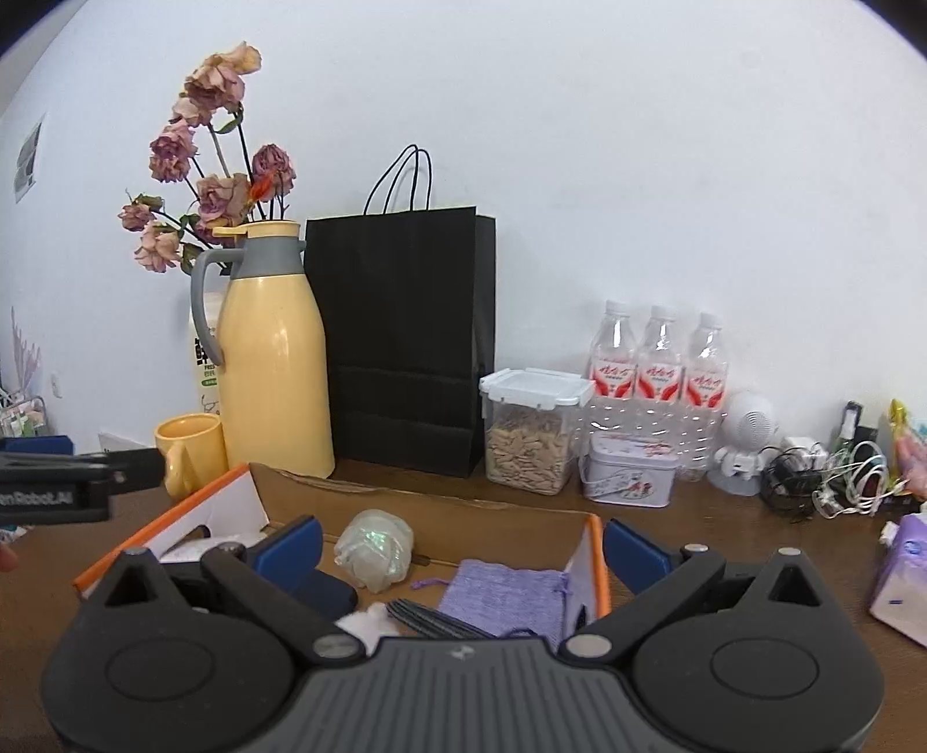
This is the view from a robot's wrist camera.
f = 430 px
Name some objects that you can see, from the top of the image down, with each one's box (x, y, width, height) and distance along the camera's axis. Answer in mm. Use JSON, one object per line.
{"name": "dried pink flower", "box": [171, 96, 42, 32], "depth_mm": 369}
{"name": "dried pink flower", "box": [149, 119, 49, 63], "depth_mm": 369}
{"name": "dried pink flower", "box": [252, 144, 45, 57], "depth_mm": 413}
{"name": "dried pink flower", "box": [196, 173, 54, 55], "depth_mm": 420}
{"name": "dried pink flower", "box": [118, 203, 35, 29], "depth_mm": 484}
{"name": "black paper bag", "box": [304, 207, 191, 269], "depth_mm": 500}
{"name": "dried pink flower", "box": [194, 219, 41, 28], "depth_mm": 440}
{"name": "yellow thermos jug", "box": [191, 221, 143, 256], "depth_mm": 419}
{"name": "dried pink flower", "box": [134, 221, 46, 52], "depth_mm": 444}
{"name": "clear plastic bottle", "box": [586, 300, 51, 133], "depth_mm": 514}
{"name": "clear plastic bottle", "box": [636, 305, 47, 141], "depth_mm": 498}
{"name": "clear plastic bottle", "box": [680, 313, 49, 167], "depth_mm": 480}
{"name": "clear plastic food container", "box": [480, 369, 114, 126], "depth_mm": 471}
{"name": "yellow mug", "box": [155, 413, 73, 88], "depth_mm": 430}
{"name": "open cardboard box", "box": [74, 464, 537, 171], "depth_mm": 352}
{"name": "purple fabric pouch", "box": [438, 560, 130, 89], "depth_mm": 309}

